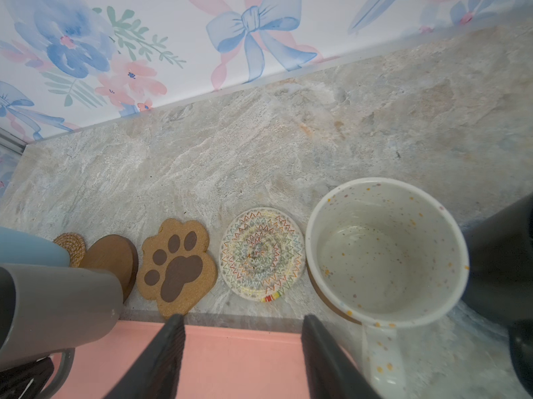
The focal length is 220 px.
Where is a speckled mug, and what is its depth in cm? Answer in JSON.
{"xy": [387, 254], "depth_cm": 21.5}
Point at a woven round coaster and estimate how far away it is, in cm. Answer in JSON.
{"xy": [263, 255], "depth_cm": 26.6}
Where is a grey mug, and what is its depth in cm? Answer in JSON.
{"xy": [23, 312], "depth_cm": 17.4}
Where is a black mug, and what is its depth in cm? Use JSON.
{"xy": [504, 280], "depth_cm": 14.4}
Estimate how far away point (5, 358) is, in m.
0.168
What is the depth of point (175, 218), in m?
0.337
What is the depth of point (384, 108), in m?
0.290
